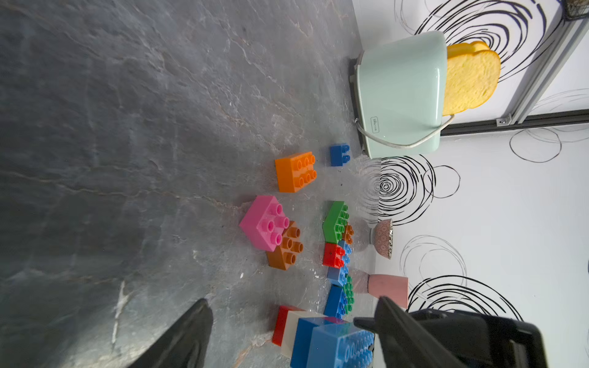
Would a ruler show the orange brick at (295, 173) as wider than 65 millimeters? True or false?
false
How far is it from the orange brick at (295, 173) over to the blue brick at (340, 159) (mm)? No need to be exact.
154
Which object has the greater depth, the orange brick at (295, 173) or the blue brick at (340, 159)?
blue brick
